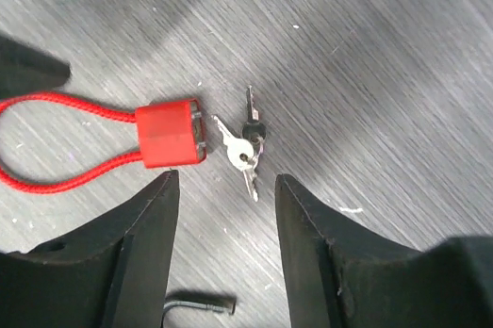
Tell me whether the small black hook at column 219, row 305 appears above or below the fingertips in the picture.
below
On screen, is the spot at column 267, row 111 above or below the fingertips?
above
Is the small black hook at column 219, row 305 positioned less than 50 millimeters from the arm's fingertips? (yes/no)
no
